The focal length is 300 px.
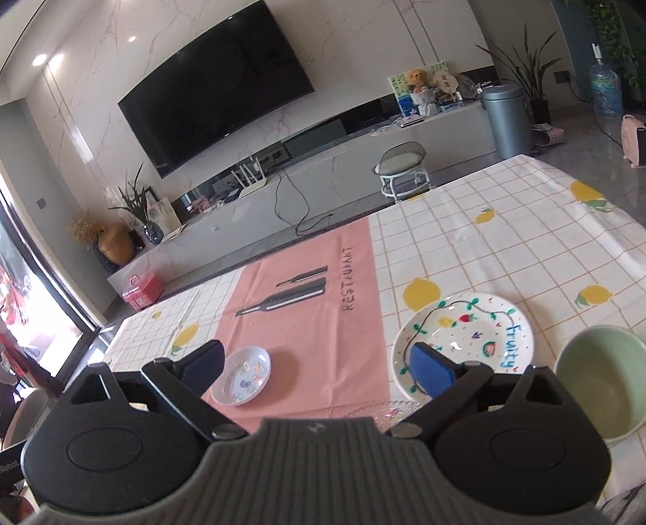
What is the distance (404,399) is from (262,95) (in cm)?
178.0

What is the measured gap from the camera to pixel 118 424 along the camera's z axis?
5.0 cm

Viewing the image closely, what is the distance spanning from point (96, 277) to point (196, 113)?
1770 millimetres

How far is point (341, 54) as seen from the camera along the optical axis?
1.447 m

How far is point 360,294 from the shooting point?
41.9 centimetres

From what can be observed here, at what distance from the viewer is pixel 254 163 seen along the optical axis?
1846 millimetres

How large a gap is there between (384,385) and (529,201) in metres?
0.372

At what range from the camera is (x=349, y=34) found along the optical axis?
1370 mm

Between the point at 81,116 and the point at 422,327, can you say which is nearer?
the point at 422,327

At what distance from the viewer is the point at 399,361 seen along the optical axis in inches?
11.30

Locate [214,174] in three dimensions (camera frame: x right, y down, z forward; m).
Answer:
(-0.721, -0.676, 1.940)

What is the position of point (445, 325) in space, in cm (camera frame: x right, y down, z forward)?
(13.7, 5.7, 30.2)

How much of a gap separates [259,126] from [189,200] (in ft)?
2.530

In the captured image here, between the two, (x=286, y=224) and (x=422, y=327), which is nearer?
(x=422, y=327)

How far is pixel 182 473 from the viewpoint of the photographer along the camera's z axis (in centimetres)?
4.1

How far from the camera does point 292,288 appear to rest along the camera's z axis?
507 millimetres

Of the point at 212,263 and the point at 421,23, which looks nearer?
the point at 421,23

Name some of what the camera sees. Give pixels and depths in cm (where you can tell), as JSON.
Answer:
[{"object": "pale green bowl", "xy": [597, 379]}, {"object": "small white dish", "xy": [242, 376], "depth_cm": 38.7}, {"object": "clear glass plate", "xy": [383, 412]}]
